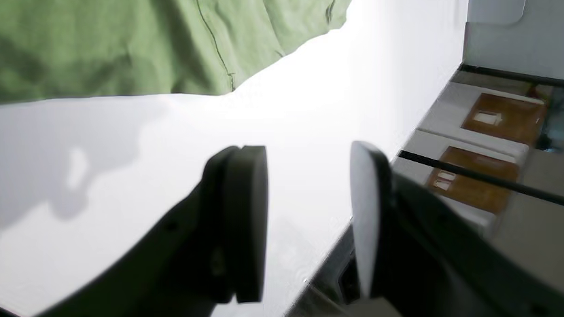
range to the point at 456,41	678 mm
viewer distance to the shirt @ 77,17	212 mm
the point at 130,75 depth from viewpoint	244 mm
